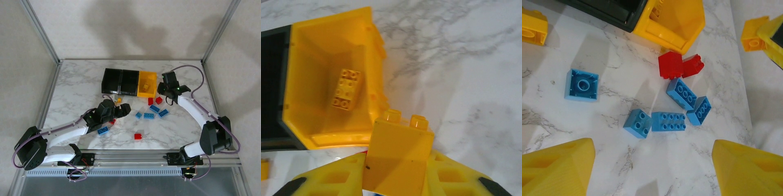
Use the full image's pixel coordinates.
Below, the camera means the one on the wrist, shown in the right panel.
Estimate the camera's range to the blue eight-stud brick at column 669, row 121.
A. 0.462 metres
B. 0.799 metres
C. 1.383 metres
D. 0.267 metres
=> D
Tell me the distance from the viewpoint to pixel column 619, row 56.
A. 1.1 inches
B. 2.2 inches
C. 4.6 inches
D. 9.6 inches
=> D
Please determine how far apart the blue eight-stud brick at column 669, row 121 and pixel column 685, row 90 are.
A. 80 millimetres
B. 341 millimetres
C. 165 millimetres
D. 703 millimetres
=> A
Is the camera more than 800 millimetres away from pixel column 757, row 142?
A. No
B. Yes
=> A
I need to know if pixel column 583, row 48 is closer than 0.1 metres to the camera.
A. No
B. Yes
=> A
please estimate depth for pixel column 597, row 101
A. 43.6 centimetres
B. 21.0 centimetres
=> B
